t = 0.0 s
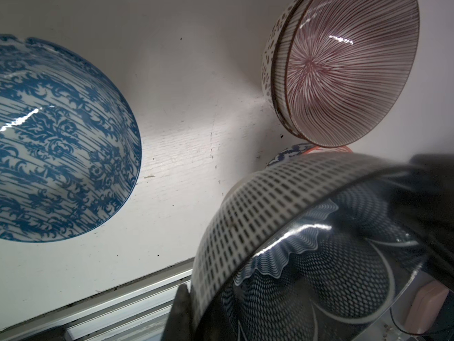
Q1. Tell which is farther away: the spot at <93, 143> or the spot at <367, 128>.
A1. spot at <367, 128>

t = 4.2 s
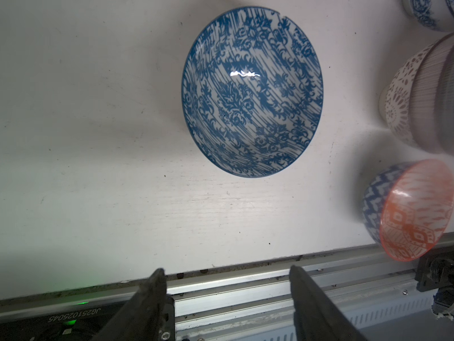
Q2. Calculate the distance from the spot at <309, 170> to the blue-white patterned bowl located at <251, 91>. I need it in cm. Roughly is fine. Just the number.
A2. 12

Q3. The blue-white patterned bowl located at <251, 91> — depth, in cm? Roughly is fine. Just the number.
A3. 19

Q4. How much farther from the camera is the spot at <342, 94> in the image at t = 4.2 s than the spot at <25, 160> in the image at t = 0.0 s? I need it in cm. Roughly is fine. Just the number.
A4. 7

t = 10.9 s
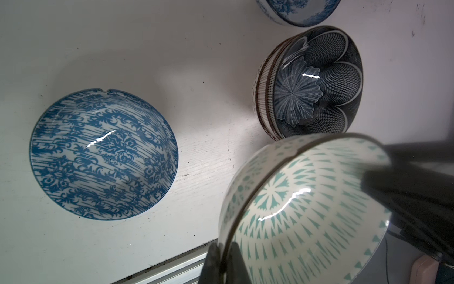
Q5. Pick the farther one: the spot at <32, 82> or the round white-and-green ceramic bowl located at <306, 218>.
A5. spot at <32, 82>

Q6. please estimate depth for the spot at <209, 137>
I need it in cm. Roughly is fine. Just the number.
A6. 25

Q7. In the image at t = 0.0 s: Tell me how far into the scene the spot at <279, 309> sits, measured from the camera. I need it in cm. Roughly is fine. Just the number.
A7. 13

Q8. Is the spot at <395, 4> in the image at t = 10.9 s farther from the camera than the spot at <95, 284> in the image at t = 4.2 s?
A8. Yep.

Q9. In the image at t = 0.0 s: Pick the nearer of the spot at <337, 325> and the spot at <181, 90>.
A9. spot at <337, 325>

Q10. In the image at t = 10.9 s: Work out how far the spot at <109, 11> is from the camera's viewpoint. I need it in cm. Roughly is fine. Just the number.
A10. 19

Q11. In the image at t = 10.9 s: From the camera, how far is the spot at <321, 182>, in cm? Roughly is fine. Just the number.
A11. 13

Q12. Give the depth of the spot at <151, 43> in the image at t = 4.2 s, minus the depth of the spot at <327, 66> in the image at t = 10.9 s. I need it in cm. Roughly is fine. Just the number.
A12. -4

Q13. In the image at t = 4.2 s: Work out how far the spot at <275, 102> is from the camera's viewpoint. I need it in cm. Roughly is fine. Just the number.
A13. 19

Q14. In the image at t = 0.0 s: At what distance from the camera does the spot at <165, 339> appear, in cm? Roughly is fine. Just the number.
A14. 7

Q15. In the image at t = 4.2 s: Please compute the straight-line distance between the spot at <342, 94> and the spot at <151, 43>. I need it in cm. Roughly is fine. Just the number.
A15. 22

